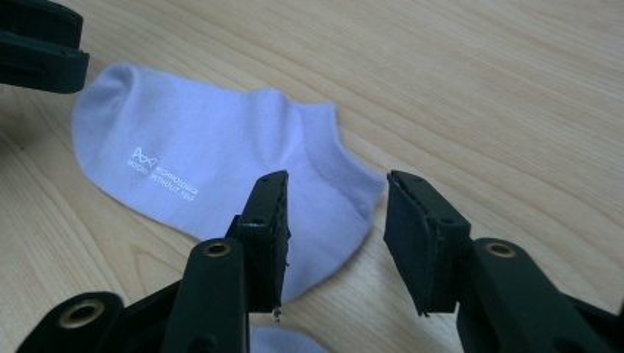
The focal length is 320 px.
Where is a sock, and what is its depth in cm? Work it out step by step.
Pixel: (180, 138)
Edges: (182, 231), (268, 90)
Size in pixels = √((268 - 182)² + (231 - 90)²) = 165 px
Actual size ≈ 8.0 cm
Depth = focal length × actual size / size in pixels = 320 × 8.0 / 165 = 15.5 cm
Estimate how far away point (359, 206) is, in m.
0.131
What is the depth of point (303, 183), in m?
0.142
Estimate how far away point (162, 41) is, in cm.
22.0
